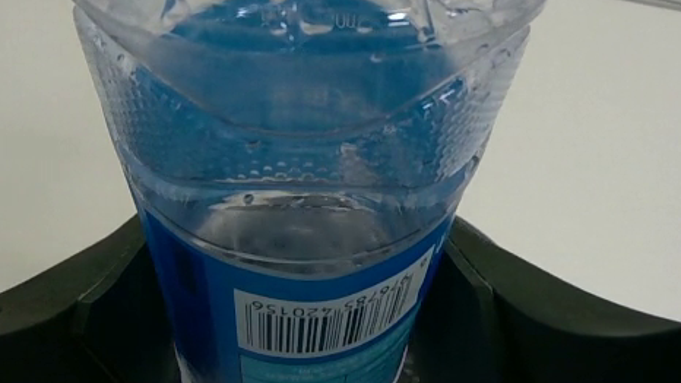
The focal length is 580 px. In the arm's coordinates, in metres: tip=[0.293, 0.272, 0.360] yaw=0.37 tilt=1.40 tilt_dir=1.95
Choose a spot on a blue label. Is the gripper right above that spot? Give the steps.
Blue label: at (307, 317)
Going straight down, the gripper lands at: (320, 381)
Offset right in the picture: about 0.005 m (as if seen from straight overhead; perspective puts the point's pixel left of the landing spot)
Offset up in the picture: about -0.040 m (as if seen from straight overhead; perspective puts the point's pixel above the landing spot)
Picture right, in the arm's axes = (cos(yaw), sin(yaw)) = (cos(0.37), sin(0.37)) = (0.932, 0.362)
Picture up, in the arm's axes = (-sin(yaw), cos(yaw)) = (-0.362, 0.932)
Move = offset right * picture right + offset up * picture up = 0.005 * (0.932, 0.362) + (-0.040) * (-0.362, 0.932) = (0.019, -0.035) m
Target = tip + move = (0.293, 0.272) + (0.019, -0.035) = (0.312, 0.237) m
Distance to move = sqrt(0.019^2 + (-0.035)^2) = 0.040 m
Lined up (within 0.02 m)? 0.040 >= 0.02, so no
